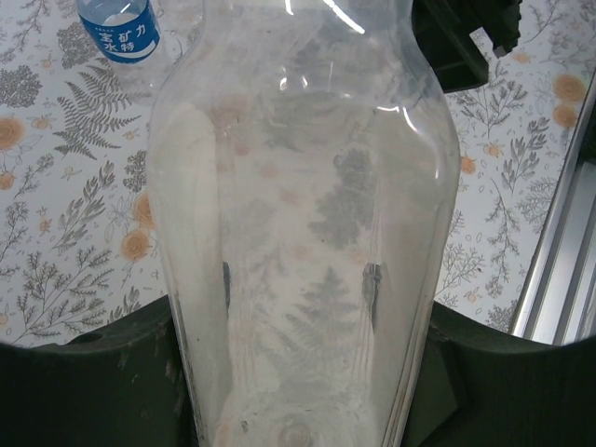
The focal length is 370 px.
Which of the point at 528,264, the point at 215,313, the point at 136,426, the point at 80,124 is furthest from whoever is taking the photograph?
the point at 80,124

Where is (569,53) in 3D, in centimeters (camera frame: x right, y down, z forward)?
(34.5, -21.4, 45.4)

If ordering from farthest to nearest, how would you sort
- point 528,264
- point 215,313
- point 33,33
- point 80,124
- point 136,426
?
1. point 33,33
2. point 80,124
3. point 528,264
4. point 215,313
5. point 136,426

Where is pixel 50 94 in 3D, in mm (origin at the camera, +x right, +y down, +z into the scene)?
(-281, -150, 417)

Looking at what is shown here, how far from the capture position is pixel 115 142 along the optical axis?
402mm

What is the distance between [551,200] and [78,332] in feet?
1.678

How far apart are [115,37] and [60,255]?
0.711 feet

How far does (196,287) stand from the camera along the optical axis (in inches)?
4.48

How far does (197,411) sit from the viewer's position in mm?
101

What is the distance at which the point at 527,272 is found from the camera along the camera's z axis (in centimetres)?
37.7

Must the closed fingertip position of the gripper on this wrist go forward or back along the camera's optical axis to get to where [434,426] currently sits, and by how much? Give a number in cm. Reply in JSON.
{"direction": "back", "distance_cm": 7.9}

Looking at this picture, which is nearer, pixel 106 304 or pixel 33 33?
pixel 106 304

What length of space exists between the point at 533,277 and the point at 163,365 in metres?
0.406

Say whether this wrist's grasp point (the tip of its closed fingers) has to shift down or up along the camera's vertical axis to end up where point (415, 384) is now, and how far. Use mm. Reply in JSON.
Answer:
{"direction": "down", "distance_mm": 17}

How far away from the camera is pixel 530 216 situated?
0.393 meters

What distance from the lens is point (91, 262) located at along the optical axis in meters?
0.366

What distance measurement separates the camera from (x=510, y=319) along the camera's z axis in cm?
36.2

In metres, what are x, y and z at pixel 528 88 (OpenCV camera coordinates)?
(0.284, -0.164, 0.437)

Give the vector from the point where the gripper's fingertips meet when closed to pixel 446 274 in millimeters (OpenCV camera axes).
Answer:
(155, 32, 223)

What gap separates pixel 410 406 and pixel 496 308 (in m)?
0.334

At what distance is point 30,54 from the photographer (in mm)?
430

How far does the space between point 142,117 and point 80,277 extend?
7.33 inches

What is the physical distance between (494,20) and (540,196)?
0.239 meters

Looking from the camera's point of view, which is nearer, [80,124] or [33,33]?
[80,124]

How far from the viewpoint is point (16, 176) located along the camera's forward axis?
0.388 metres

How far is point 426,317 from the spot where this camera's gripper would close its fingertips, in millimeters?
68

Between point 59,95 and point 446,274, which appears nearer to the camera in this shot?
point 446,274
